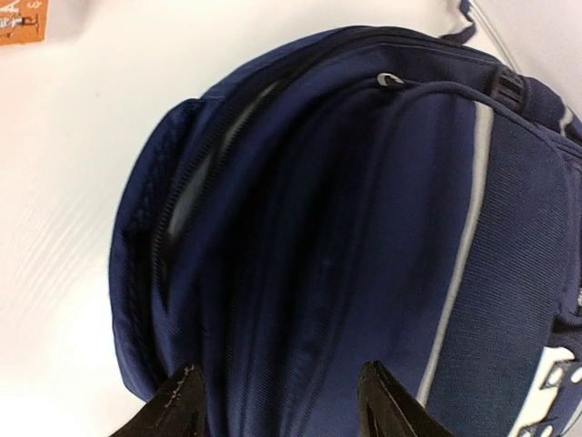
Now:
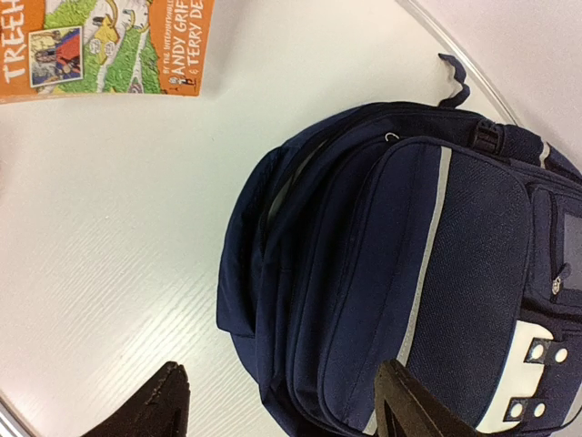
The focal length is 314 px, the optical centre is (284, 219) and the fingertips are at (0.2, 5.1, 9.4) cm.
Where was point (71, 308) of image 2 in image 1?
out of view
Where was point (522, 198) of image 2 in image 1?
[563, 184]
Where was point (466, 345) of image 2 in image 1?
[486, 389]
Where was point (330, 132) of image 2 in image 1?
[282, 69]
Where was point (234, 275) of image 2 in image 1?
[124, 338]
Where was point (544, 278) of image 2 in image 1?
[574, 288]
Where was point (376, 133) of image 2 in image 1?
[361, 72]
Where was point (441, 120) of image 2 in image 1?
[451, 61]
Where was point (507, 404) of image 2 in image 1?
[517, 435]
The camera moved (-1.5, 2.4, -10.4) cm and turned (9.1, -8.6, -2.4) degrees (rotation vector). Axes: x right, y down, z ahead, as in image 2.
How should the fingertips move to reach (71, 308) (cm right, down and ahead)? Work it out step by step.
Same point in image 1: out of view, so can't triangulate
Estimated depth ≈ 25.2 cm
Right of the camera ≈ -21.0 cm
Down from the camera ≈ 8.8 cm
From the fingertips = (right, down, depth) - fingertips = (-21.0, 8.8, 25.2) - (0.2, 5.1, 9.4) = (-21.2, 3.7, 15.8) cm
Would closing now pinch that exact spot? no
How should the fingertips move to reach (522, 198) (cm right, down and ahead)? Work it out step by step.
Same point in image 1: (563, 184)
Lens distortion: too large to triangulate
Estimated depth ≈ 21.2 cm
Right of the camera ≈ 20.1 cm
Down from the camera ≈ -1.8 cm
From the fingertips = (right, down, depth) - fingertips = (20.1, -1.8, 21.2) - (0.2, 5.1, 9.4) = (19.9, -6.9, 11.8) cm
Would closing now pinch that exact spot? no
